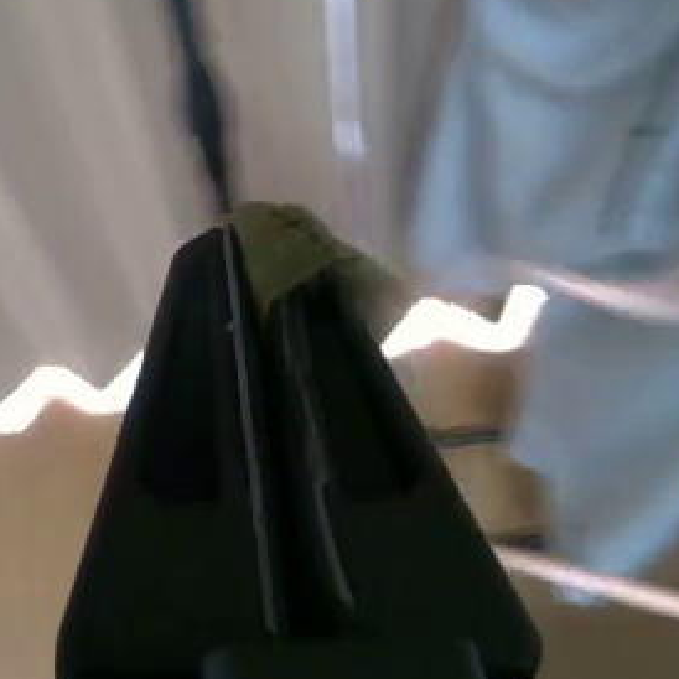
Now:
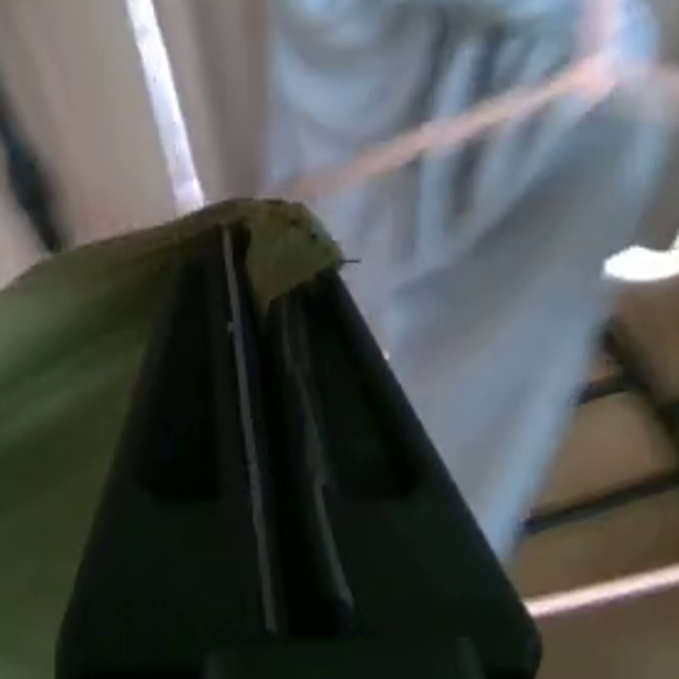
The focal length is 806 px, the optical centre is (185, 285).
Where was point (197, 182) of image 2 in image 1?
[359, 123]
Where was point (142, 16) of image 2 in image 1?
out of view
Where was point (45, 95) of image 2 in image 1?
[212, 6]
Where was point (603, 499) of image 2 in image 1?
out of view
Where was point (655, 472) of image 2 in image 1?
out of view
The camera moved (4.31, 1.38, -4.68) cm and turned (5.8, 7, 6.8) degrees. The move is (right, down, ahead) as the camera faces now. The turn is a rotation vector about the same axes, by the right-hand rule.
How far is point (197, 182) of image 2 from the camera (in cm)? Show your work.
In image 1: (359, 123)
Lens distortion: small
Without the rotation = (359, 123) rotated by (-5.8, -7, -6.8) degrees = (241, 195)
Shift in x = 241 - 197 = 44 px
Pixels from centre = 241 - 185 = 56 px
Depth = (focal length · move right - pixels from centre · move ahead) / shift = (806 · 4.31 - 56 · (-4.68)) / 44 = (3473.86 - (-262.08)) / 44 = 3735.94 / 44 = 84.9 cm
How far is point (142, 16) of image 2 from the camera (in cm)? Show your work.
In image 1: out of view, so can't triangulate
Depth ≈ 69.7 cm
